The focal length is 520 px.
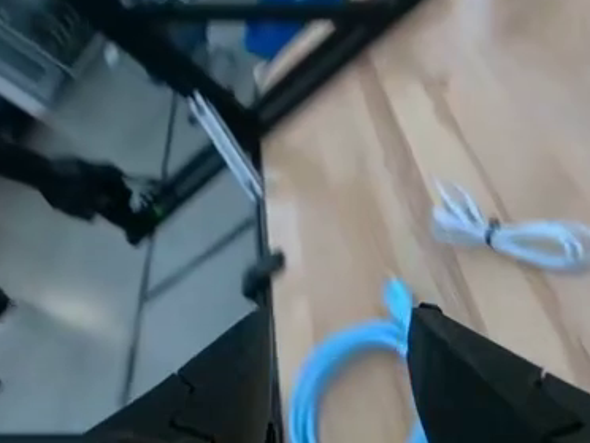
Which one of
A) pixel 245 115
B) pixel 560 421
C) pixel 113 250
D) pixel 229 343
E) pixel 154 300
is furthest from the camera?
pixel 113 250

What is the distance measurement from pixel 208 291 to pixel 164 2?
5.635ft

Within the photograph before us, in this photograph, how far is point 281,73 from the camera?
0.726 metres

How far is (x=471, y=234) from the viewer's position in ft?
1.205

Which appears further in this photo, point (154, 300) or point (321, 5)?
point (154, 300)

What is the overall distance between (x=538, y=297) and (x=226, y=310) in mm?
1783

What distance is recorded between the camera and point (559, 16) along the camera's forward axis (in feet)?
1.433

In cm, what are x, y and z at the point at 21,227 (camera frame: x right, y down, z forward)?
(-273.5, 6.6, 507.5)

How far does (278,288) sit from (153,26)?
333 millimetres

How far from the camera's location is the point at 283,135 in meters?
0.675

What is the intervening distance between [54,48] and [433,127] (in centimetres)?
571.3

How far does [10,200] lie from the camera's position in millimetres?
5336

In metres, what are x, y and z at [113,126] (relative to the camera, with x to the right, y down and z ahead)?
(-1.670, -0.870, 4.725)

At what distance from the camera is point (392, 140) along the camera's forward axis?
1.668 feet

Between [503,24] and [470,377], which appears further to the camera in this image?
[503,24]

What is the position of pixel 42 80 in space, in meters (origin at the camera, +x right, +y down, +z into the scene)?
(-2.658, -1.478, 5.390)

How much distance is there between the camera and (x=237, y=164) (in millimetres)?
646

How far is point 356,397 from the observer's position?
37.8 centimetres

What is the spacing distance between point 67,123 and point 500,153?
18.811ft

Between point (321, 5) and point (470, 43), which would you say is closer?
point (470, 43)

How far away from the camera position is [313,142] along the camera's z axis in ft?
2.017

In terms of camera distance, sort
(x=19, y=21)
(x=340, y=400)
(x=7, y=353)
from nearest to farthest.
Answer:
(x=340, y=400)
(x=7, y=353)
(x=19, y=21)

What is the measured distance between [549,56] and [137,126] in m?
4.167
